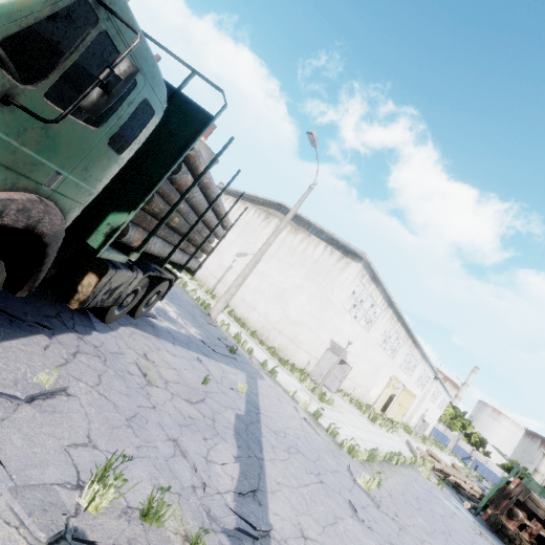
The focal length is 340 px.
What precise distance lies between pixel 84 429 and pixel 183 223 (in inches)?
144

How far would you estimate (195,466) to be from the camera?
487cm

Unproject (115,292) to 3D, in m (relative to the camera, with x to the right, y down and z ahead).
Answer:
(-2.68, 0.34, 5.90)

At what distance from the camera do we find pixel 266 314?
73.0 ft

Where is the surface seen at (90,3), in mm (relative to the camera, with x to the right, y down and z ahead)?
(-1291, -1916, 2322)

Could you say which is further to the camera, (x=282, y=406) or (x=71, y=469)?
(x=282, y=406)

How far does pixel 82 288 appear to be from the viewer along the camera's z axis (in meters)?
5.11

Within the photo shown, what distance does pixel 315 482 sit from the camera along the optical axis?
745 centimetres

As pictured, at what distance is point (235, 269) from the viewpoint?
84.0 ft

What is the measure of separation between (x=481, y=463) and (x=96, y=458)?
83731 mm

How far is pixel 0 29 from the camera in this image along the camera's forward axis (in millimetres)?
1984

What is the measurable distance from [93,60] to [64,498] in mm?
4640

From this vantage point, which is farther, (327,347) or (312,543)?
(327,347)

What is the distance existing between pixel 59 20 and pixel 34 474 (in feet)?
16.1

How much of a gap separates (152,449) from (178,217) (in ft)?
11.8

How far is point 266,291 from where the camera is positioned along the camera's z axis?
75.8ft

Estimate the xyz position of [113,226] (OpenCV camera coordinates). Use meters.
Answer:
(-2.06, -0.60, 4.42)

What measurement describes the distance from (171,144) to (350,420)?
1769cm

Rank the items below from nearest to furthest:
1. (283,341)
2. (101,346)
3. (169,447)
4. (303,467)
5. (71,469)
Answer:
(71,469)
(169,447)
(101,346)
(303,467)
(283,341)

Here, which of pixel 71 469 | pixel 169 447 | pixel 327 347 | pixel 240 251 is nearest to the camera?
pixel 71 469

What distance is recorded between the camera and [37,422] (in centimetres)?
362

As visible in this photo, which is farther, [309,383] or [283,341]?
[283,341]

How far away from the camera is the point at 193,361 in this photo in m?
9.10
